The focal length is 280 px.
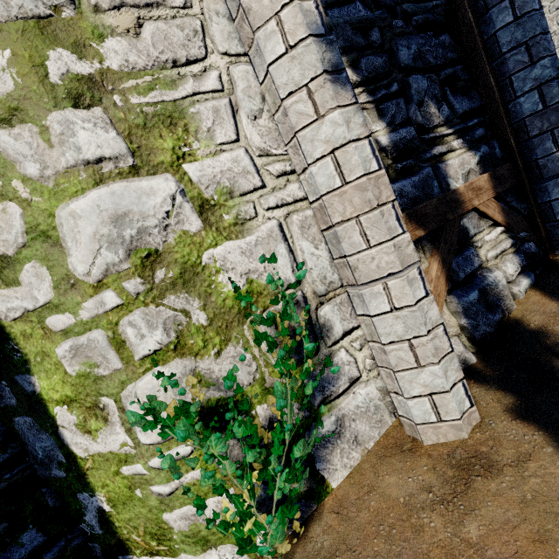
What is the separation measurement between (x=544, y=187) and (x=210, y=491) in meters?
4.65

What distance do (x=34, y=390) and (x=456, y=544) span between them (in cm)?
325

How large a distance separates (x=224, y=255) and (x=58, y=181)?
3.86 feet

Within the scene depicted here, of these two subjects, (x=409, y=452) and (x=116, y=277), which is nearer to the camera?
(x=116, y=277)

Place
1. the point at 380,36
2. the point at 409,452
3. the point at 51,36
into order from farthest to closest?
the point at 380,36
the point at 409,452
the point at 51,36

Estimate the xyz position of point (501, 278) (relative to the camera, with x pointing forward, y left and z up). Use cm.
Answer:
(302, -240, 1)

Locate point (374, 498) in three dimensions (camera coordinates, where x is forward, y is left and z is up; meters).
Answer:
(2.14, -0.73, -1.68)

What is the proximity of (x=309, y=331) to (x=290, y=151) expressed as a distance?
1471 mm

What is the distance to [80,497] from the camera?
253 centimetres

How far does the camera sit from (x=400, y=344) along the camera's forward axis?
2160 millimetres

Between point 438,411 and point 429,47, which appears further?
point 429,47

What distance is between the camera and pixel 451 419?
7.14 feet

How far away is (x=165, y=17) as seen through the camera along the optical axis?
2.10 meters

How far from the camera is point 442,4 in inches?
126

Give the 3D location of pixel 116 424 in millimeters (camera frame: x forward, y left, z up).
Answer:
(2084, 1215, -1084)

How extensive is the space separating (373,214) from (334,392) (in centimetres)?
153

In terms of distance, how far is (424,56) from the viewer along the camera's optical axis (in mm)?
3094

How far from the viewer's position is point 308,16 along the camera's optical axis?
1879 millimetres

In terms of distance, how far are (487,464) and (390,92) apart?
339 cm

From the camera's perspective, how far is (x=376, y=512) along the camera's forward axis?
6.71 ft

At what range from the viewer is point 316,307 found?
2.43m

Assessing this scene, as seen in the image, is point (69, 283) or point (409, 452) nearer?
point (69, 283)

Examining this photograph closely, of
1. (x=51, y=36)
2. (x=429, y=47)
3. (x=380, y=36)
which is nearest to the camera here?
(x=51, y=36)
